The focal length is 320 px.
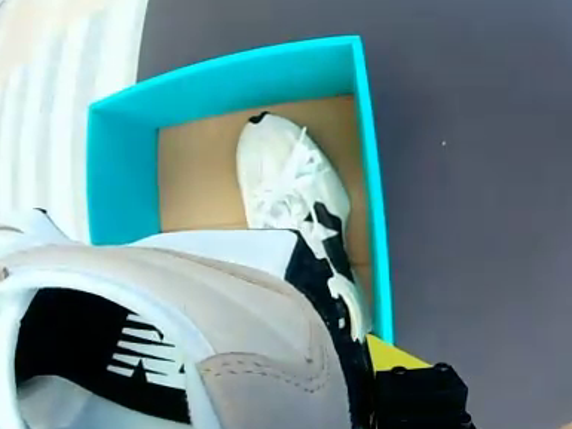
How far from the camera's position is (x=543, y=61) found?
0.306 m

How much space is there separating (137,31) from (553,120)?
0.680 meters

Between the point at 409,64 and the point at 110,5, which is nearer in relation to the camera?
the point at 409,64

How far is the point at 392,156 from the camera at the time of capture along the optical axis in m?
0.362

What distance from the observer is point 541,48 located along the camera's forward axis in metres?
0.304

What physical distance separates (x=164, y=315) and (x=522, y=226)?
425 millimetres

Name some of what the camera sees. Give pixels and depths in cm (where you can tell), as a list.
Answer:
- held shoe (165,359)
- box (367,181)
- white shoe (290,202): 30.3 cm

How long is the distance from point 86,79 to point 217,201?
37.8 cm

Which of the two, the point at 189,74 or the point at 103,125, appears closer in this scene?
the point at 189,74

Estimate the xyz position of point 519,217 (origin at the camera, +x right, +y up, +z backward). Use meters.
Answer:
(0.301, -0.004, -0.328)

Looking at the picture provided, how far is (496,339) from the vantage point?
337 mm

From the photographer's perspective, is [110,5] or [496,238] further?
[110,5]

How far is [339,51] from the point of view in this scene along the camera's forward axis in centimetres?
24.8

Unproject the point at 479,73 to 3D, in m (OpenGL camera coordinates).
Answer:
(0.250, 0.194, -0.332)

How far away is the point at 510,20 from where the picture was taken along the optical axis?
31.3 cm

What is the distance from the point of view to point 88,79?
0.462 meters

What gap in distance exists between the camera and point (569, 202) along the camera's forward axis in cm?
30.7

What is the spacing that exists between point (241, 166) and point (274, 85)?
0.314 feet
